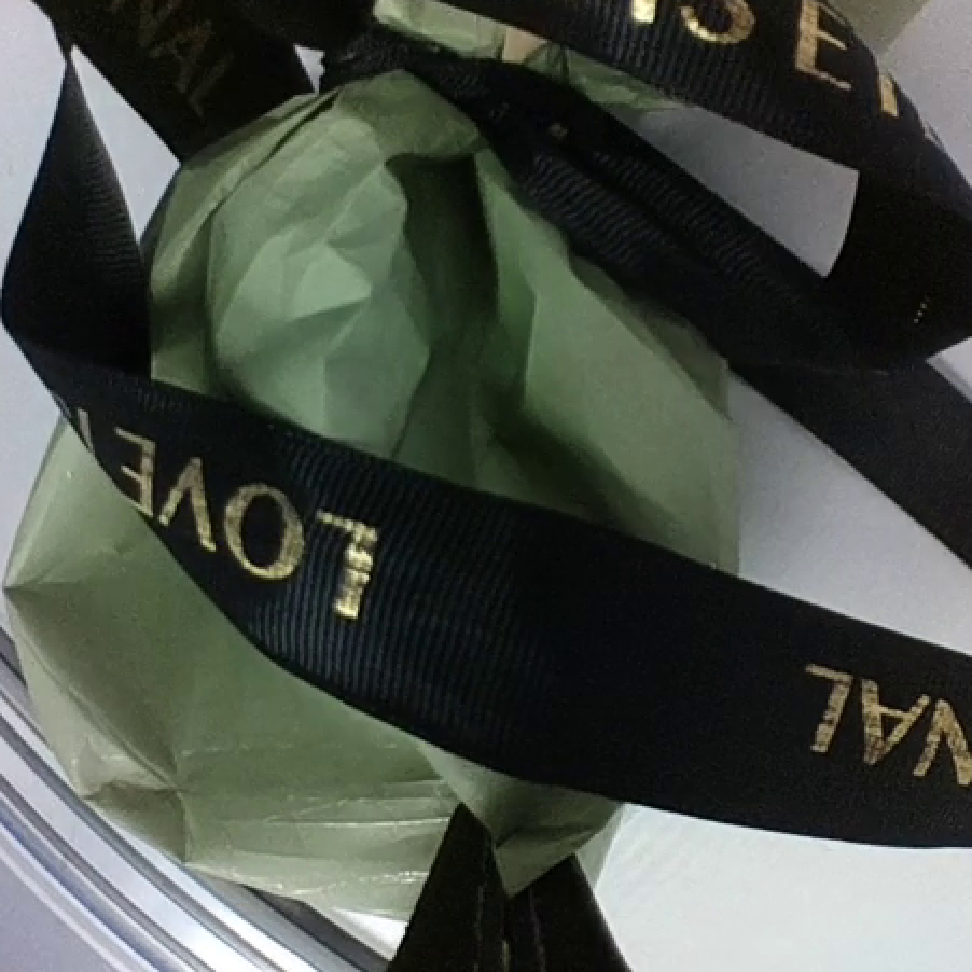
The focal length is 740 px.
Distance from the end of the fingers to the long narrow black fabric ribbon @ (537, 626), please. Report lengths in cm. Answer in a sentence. The gap from the gripper tips to the long narrow black fabric ribbon @ (537, 626) is around 5.1 centimeters.
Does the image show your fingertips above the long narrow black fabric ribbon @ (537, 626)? No.
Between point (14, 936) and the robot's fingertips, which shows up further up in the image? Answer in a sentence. In the image, the robot's fingertips appear further up.
